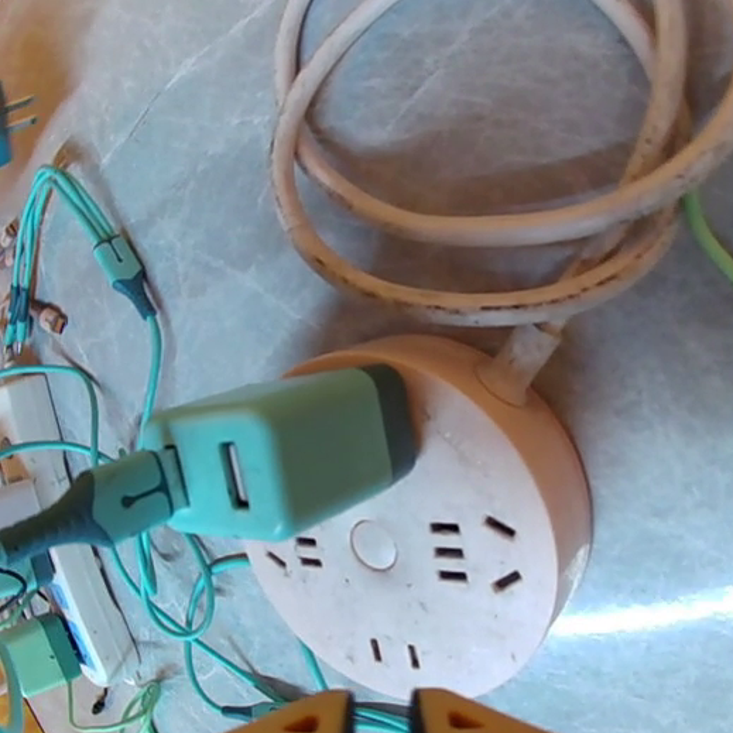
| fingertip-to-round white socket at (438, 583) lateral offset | 0.5 inches right |
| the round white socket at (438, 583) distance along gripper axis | 1.8 inches |
